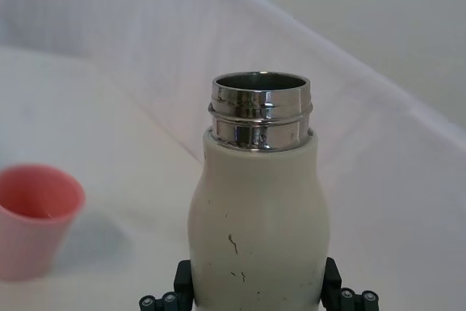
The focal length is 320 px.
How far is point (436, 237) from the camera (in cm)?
43.4
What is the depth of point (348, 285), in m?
0.51
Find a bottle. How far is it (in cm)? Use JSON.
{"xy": [258, 235], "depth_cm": 12.1}
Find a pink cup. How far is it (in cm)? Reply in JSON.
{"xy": [31, 220], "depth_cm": 22.8}
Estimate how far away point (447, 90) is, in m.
0.42
